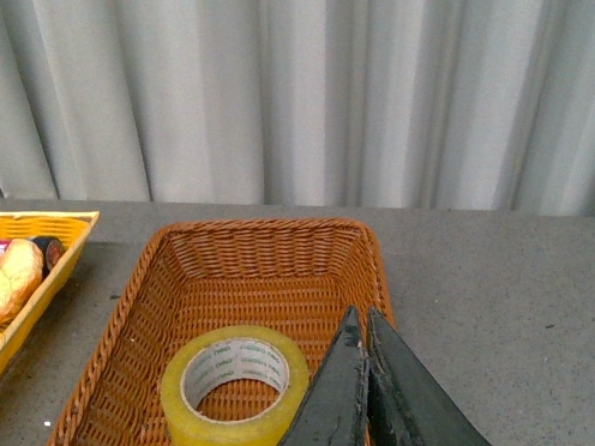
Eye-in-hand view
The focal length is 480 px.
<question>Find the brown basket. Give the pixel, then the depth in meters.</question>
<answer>(227, 254), 0.544m</answer>
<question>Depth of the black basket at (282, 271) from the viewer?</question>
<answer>Black basket not found.</answer>
